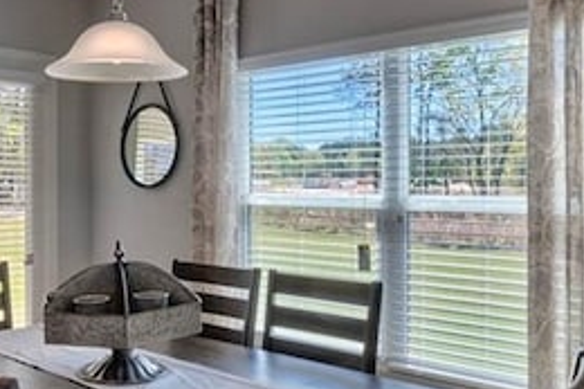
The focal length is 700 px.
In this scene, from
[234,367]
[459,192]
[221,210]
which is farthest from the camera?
[221,210]

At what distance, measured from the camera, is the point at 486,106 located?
9.71 ft

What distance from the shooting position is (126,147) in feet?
13.9

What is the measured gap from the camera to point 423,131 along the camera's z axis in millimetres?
3132

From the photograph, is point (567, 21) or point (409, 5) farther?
point (409, 5)

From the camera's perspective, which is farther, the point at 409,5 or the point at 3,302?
the point at 409,5

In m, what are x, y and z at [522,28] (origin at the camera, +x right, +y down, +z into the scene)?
(0.85, -0.63, 2.84)

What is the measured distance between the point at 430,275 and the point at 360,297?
0.92 metres

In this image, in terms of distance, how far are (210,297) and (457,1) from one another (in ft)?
5.15

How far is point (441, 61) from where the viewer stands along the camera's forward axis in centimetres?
307

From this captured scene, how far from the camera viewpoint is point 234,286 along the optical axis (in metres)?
2.58

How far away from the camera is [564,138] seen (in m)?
2.63

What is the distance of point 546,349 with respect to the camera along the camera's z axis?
267cm

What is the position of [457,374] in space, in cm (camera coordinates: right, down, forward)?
(66, 74, 305)

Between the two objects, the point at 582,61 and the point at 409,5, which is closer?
the point at 582,61

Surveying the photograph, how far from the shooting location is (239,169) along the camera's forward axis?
3.71 metres

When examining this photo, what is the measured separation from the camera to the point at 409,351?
3199mm

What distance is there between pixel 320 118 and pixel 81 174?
1822mm

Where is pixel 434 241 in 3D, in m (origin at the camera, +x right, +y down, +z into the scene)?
(0.58, 0.20, 3.12)

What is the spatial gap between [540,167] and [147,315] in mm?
1568

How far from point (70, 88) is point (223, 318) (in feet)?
7.92

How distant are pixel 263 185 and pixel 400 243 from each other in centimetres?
82

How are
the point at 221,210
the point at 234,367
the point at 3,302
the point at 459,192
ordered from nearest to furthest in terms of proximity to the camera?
the point at 234,367 → the point at 3,302 → the point at 459,192 → the point at 221,210
